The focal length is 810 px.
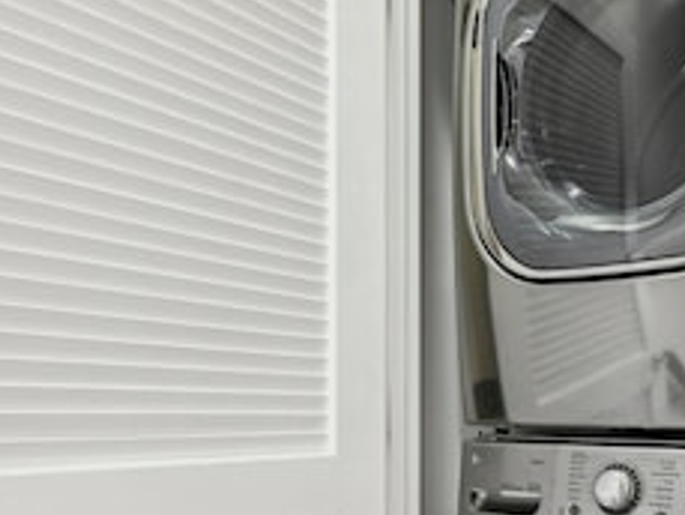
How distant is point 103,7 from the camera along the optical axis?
1.10 meters

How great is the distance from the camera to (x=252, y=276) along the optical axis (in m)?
1.18

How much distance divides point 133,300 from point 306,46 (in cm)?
46

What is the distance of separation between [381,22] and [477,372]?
0.57 metres

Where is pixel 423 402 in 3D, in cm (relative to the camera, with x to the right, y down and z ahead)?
(15, 27, 149)

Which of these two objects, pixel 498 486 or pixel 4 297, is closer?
pixel 4 297

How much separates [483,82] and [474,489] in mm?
653

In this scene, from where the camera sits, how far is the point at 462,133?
54.5 inches

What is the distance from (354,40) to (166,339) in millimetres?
551

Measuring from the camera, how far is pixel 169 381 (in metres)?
1.08

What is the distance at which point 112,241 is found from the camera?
1.06 m

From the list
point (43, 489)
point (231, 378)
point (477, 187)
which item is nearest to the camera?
point (43, 489)

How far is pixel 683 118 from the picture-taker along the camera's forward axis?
1.16 meters

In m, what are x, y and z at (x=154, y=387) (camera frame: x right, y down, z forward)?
(-0.21, 0.16, 1.06)

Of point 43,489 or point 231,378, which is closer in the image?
point 43,489

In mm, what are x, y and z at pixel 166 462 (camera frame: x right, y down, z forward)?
(-203, 252, 1050)

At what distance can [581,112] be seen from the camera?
128 centimetres

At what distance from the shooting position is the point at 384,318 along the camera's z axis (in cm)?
134

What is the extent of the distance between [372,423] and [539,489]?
0.28m

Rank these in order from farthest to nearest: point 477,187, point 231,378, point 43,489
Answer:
point 477,187 > point 231,378 > point 43,489

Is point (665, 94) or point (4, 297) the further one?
point (665, 94)

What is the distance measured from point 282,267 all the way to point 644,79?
60 cm

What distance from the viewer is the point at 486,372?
130 cm
